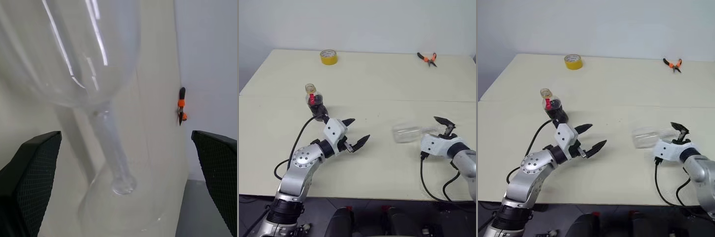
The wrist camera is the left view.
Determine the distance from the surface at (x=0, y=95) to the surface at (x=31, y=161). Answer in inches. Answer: Roughly 1.8 in in a straight line.
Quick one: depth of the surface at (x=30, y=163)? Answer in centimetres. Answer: 6.4 cm, roughly.
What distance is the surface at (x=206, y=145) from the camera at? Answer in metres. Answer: 0.092 m or so.
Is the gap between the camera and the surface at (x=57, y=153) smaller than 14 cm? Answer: yes
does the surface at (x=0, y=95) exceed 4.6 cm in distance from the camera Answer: yes
